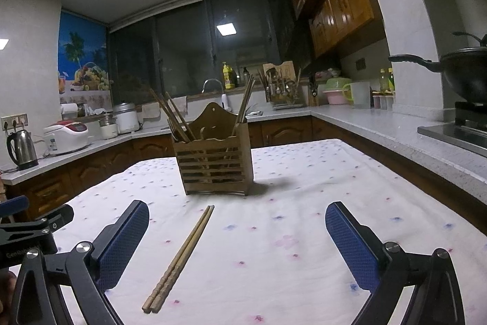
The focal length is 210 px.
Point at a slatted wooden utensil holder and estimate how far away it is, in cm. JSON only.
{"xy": [216, 163], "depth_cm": 41.0}
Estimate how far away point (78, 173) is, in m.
1.032
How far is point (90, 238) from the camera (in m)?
0.274
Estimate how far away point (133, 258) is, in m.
0.232
